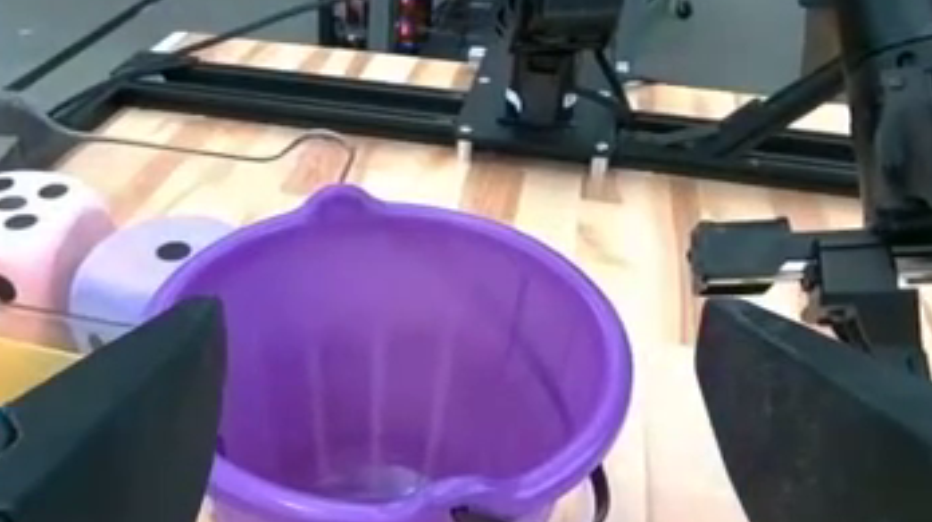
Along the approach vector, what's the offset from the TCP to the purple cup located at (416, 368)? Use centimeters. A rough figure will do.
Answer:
24 centimeters along the approach axis.
